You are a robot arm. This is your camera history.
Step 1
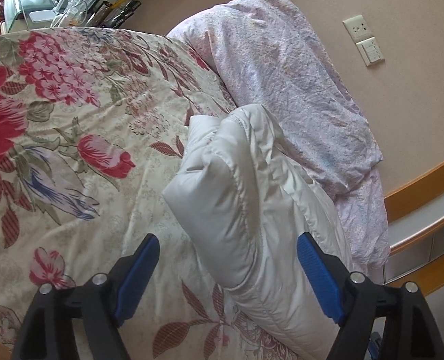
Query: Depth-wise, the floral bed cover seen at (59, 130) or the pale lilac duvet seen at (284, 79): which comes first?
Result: the floral bed cover
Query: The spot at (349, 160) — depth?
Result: approx. 51.3 centimeters
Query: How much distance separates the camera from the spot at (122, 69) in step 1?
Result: approx. 17.5 centimeters
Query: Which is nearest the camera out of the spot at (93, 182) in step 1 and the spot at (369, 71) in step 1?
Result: the spot at (93, 182) in step 1
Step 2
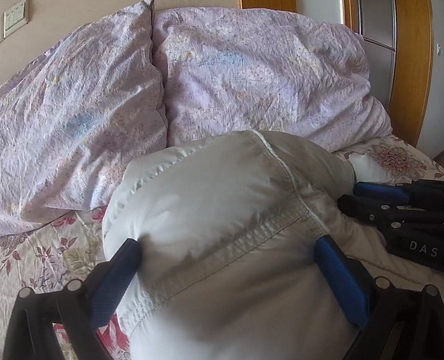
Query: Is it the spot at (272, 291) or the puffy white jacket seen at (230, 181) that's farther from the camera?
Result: the puffy white jacket seen at (230, 181)
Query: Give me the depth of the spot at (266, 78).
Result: approx. 31.1 centimeters
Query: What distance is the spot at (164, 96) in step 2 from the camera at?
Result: approx. 33.6 centimeters
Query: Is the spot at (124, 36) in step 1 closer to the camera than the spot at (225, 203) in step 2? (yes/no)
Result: no
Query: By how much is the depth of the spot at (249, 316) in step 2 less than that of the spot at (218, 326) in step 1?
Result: 6.8 centimeters
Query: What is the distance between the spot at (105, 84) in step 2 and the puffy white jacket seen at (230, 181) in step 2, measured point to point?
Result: approx. 27.8 centimeters
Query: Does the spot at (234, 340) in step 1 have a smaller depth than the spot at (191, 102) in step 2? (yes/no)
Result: yes
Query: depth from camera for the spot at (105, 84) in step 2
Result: approx. 26.0 centimeters
